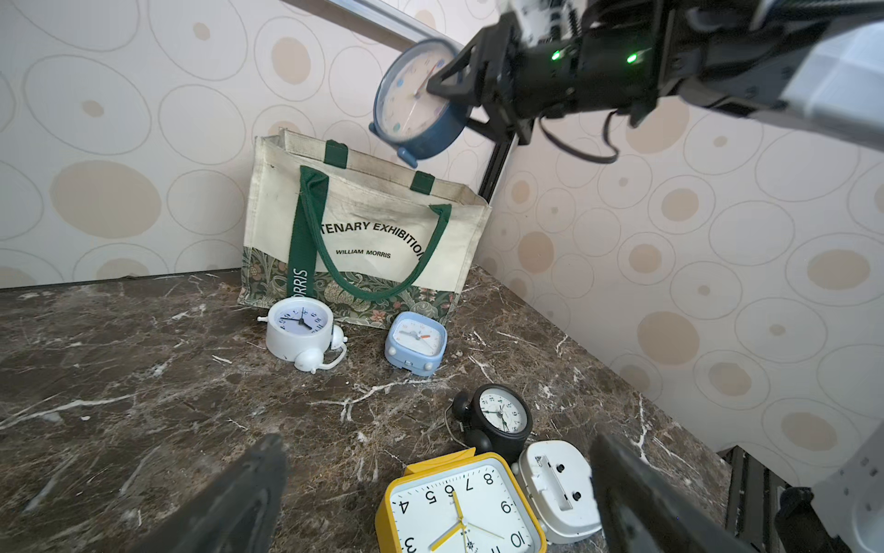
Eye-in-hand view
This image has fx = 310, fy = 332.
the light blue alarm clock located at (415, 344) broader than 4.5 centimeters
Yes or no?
Yes.
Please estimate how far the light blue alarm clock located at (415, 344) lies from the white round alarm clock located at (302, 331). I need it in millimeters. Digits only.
166
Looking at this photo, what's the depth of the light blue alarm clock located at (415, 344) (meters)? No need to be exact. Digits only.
0.48
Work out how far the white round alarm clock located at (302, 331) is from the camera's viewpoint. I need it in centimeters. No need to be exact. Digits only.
44
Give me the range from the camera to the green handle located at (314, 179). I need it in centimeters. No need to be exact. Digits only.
38
